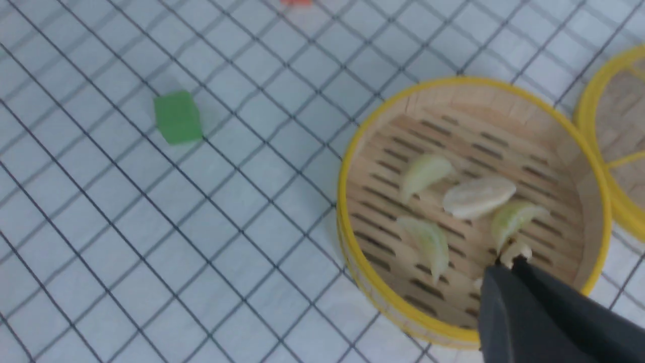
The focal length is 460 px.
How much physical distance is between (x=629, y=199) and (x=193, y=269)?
41.2 cm

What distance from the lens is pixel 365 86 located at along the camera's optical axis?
500 mm

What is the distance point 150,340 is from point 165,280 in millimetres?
54

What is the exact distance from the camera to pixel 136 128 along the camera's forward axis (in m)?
0.50

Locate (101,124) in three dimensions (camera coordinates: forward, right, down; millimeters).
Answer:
(503, -253, -72)

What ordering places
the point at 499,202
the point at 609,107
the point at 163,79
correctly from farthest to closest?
the point at 163,79 → the point at 609,107 → the point at 499,202

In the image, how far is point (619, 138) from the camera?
44.1 centimetres

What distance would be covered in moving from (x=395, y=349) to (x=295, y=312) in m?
0.09

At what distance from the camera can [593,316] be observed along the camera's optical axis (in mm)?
85

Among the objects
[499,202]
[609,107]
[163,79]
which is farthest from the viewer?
[163,79]

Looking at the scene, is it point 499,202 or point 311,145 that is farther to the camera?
point 311,145

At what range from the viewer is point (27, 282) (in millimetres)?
440

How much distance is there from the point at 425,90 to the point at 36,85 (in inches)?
17.28

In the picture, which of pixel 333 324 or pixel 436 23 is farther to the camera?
pixel 436 23

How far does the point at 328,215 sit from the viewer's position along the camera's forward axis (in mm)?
450

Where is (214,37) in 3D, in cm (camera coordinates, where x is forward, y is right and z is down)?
(53.5, -13.7, -17.8)

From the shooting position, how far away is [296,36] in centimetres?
52.9

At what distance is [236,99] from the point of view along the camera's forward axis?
1.652 ft

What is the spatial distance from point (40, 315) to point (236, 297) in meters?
0.18

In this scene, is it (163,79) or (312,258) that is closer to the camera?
(312,258)

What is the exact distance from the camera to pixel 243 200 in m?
0.46

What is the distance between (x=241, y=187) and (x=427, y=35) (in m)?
0.27

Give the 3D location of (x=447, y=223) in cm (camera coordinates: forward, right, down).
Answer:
(41.2, 10.4, 3.0)
